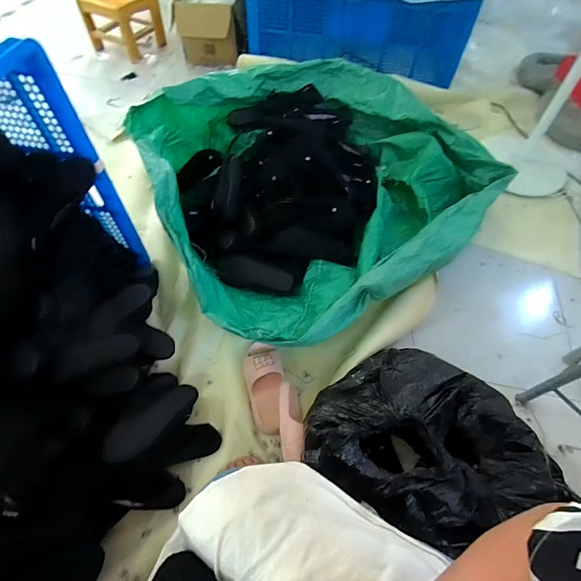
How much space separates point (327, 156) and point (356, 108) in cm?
49.2

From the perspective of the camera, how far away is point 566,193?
57.89 inches

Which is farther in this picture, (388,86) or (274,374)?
(388,86)

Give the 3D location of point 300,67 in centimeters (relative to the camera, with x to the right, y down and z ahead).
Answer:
(4.0, -88.3, 138.5)

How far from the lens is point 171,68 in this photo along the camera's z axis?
1.86 metres

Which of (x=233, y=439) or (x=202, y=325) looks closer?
(x=233, y=439)

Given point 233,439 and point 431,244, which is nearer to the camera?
point 233,439

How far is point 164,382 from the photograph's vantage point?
2.937 ft

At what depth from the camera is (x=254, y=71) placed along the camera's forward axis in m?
1.34

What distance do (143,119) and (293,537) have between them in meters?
1.26

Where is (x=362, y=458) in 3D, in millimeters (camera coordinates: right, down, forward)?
(126, 295, 615)

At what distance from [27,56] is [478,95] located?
1797 mm

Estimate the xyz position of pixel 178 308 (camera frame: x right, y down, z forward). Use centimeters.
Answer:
(-33.5, 5.5, 104.5)

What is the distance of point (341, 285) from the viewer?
975 millimetres

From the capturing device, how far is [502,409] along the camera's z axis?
0.77 meters

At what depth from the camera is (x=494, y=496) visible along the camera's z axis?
0.66m

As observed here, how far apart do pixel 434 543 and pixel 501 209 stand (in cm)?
140.7

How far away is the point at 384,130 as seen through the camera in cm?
148.1

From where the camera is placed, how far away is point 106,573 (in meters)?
0.70

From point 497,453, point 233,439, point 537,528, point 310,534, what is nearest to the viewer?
point 537,528

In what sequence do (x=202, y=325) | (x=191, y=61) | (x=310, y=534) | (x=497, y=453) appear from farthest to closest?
(x=191, y=61) → (x=202, y=325) → (x=497, y=453) → (x=310, y=534)

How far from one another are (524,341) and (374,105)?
3.319 feet

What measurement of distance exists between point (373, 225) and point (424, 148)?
0.41m
